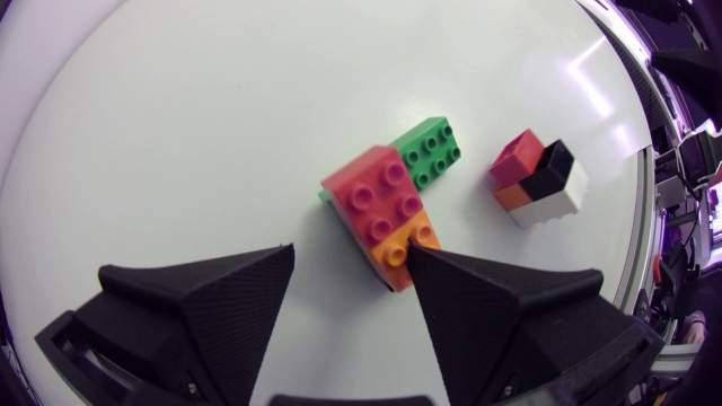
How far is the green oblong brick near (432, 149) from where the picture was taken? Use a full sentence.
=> In camera coordinates, the green oblong brick near (432, 149) has a depth of 150 millimetres.
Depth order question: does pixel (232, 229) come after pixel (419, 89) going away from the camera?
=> no
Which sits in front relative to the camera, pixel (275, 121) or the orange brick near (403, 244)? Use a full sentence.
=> The nearer to the camera, of pixel (275, 121) and the orange brick near (403, 244), is the orange brick near (403, 244).
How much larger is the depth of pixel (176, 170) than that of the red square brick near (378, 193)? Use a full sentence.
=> The front-to-back separation from the red square brick near (378, 193) back to pixel (176, 170) is 63 millimetres.
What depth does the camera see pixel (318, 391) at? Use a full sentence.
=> The z-distance from the camera to pixel (318, 391) is 130 millimetres.
